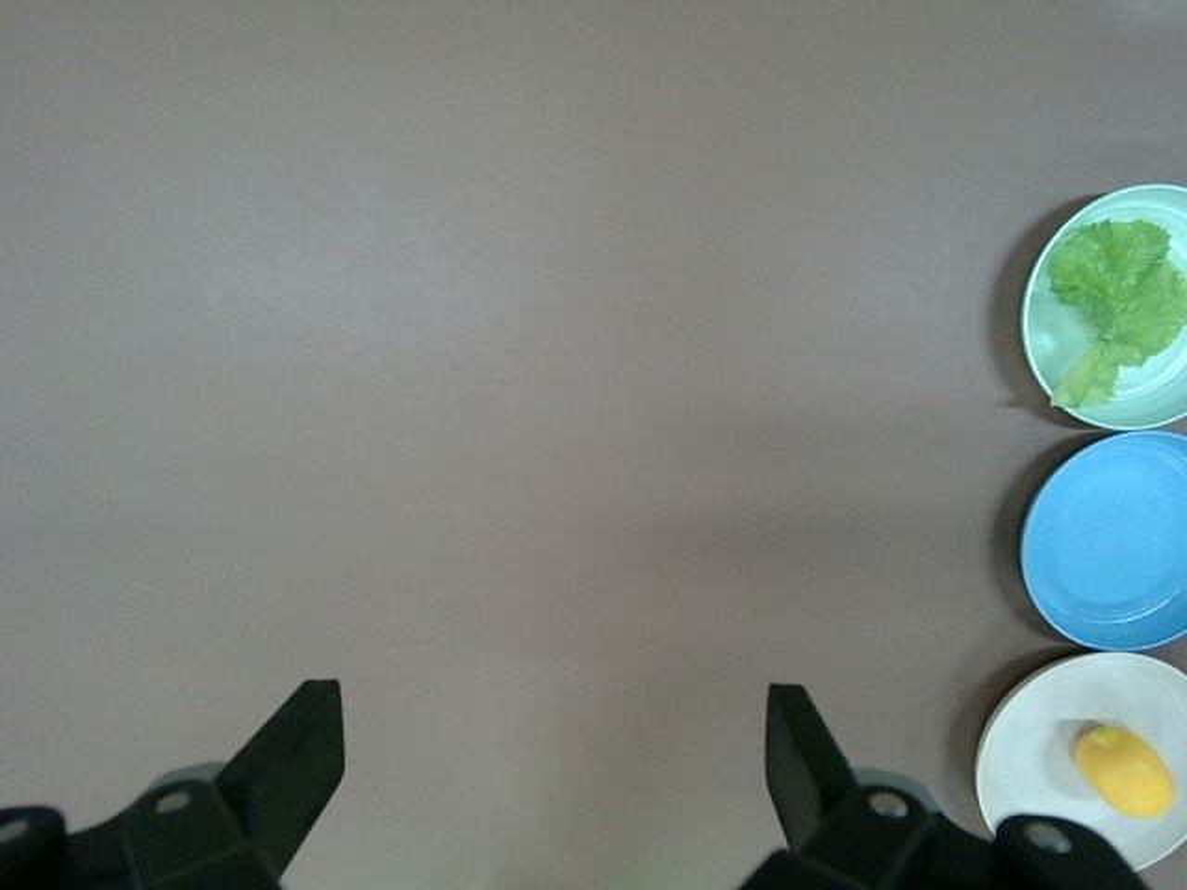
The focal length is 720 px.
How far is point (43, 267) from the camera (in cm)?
57.9
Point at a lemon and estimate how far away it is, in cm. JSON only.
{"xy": [1124, 770], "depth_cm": 61.1}
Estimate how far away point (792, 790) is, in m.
0.128
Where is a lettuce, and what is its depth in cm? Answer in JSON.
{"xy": [1115, 288], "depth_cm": 58.0}
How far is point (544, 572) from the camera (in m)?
0.630
